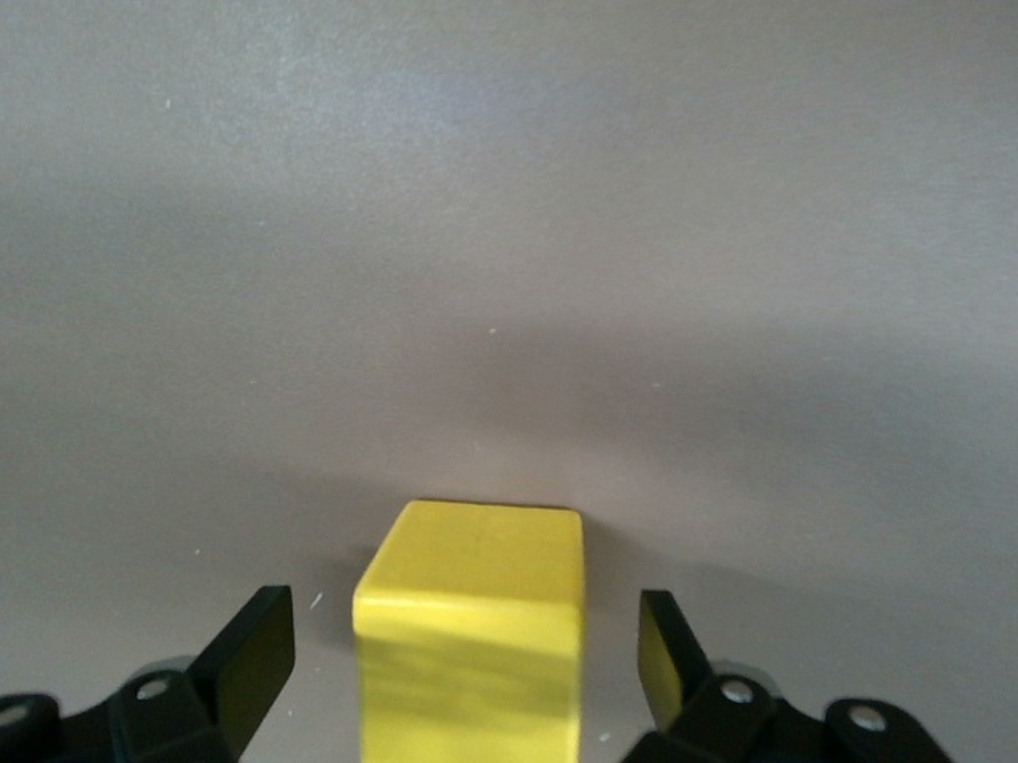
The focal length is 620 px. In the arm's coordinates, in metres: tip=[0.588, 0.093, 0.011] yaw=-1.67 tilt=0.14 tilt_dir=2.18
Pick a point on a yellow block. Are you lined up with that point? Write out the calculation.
Yellow block: pixel (470, 628)
Where the gripper would land: (472, 607)
Gap right in the image ≈ 0.004 m
Gap up in the image ≈ 0.016 m, after correcting for the viewing angle (in raw pixels, the point is below the landing spot)
Image right, in the arm's axes = (cos(yaw), sin(yaw)) = (cos(-1.67), sin(-1.67)) = (-0.099, -0.995)
Image up, in the arm's axes = (-sin(yaw), cos(yaw)) = (0.995, -0.099)
Move = gap right × image right + gap up × image up = 0.004 × (-0.099, -0.995) + 0.016 × (0.995, -0.099) = (0.016, -0.006) m
Target = tip + move = (0.588, 0.093) + (0.016, -0.006) = (0.604, 0.087) m
Length of the move = √(0.016² + (-0.006)²) = 0.017 m
Lined up (within 0.02 m)? 0.017 < 0.02, so yes
